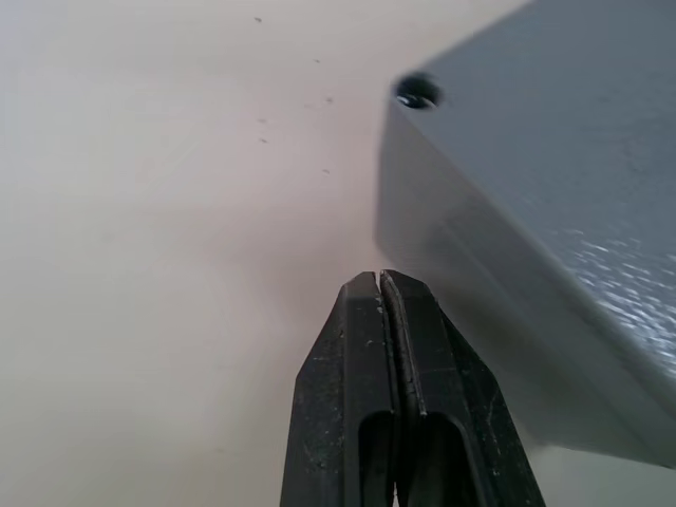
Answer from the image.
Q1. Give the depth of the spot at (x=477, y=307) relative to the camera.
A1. 7.5 centimetres

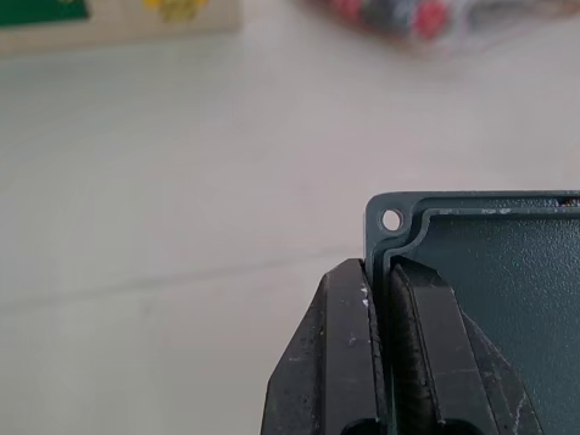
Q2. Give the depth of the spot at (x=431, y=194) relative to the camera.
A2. 8.8 centimetres

